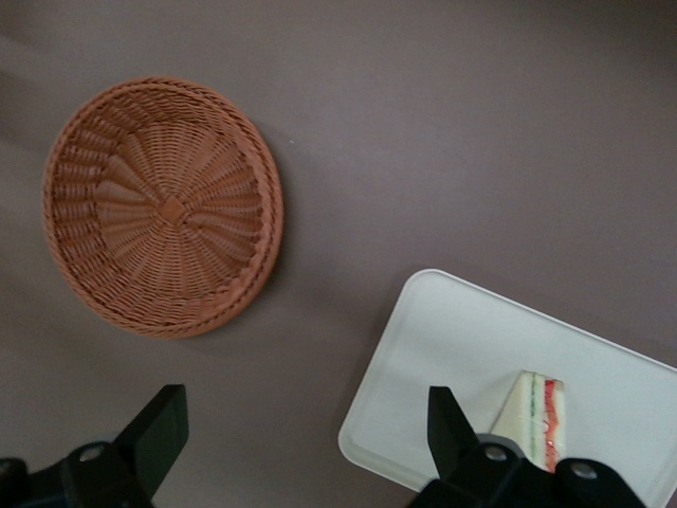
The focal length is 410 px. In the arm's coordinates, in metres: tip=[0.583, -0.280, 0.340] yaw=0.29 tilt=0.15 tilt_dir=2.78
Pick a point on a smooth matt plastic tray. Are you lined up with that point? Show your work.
Smooth matt plastic tray: pixel (444, 340)
Going straight down, the gripper lands at: (364, 282)
Offset right in the picture ≈ 0.097 m
Offset up in the picture ≈ -0.070 m
Picture right, in the arm's axes = (cos(yaw), sin(yaw)) = (cos(0.29), sin(0.29)) = (0.958, 0.286)
Picture up, in the arm's axes = (-sin(yaw), cos(yaw)) = (-0.286, 0.958)
Move = offset right × picture right + offset up × picture up = 0.097 × (0.958, 0.286) + (-0.070) × (-0.286, 0.958) = (0.113, -0.039) m
Goal = tip + move = (0.583, -0.280) + (0.113, -0.039) = (0.696, -0.319) m
Distance to move = √(0.113² + (-0.039)²) = 0.120 m
Lined up (within 0.02 m)? 0.120 ≥ 0.02, so no
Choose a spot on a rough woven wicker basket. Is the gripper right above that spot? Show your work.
Rough woven wicker basket: pixel (163, 216)
Going straight down, the gripper lands at: (364, 282)
Offset right in the picture ≈ -0.245 m
Offset up in the picture ≈ 0.081 m
Picture right, in the arm's axes = (cos(yaw), sin(yaw)) = (cos(0.29), sin(0.29)) = (0.958, 0.286)
Picture up, in the arm's axes = (-sin(yaw), cos(yaw)) = (-0.286, 0.958)
Move = offset right × picture right + offset up × picture up = -0.245 × (0.958, 0.286) + 0.081 × (-0.286, 0.958) = (-0.258, 0.008) m
Goal = tip + move = (0.583, -0.280) + (-0.258, 0.008) = (0.325, -0.272) m
Distance to move = √((-0.258)² + 0.008²) = 0.258 m
Lined up (within 0.02 m)? 0.258 ≥ 0.02, so no
